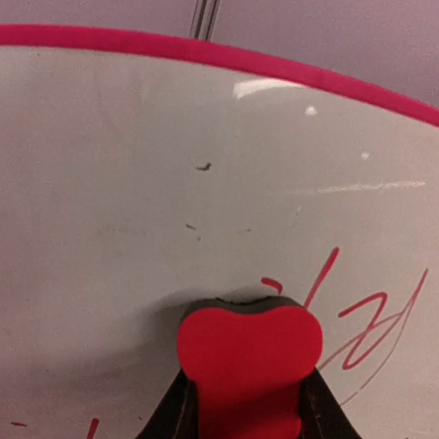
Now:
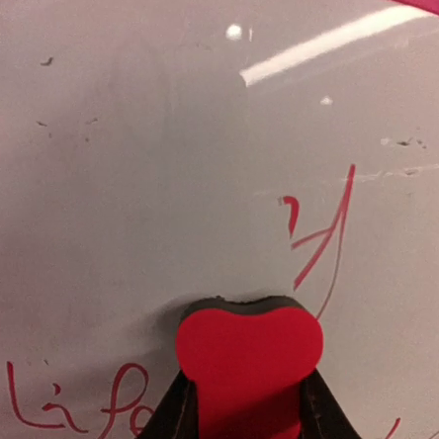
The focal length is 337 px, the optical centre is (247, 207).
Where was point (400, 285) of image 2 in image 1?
[435, 344]
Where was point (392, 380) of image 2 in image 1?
[411, 410]
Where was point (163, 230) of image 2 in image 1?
hidden
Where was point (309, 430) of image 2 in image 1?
on the gripper
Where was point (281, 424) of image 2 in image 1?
moved
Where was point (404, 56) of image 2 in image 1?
out of view
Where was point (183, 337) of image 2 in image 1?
on the gripper
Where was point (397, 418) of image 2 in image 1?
[407, 437]
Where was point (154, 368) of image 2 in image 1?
hidden
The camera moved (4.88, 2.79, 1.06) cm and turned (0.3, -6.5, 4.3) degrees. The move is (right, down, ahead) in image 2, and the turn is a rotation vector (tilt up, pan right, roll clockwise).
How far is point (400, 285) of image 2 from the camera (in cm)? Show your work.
Same point in image 1: (435, 344)
Lens distortion: too large to triangulate
Depth by eye ≈ 10.2 cm
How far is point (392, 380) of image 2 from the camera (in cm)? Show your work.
Same point in image 1: (411, 410)
Lens distortion: too large to triangulate
Depth by eye ≈ 11.7 cm
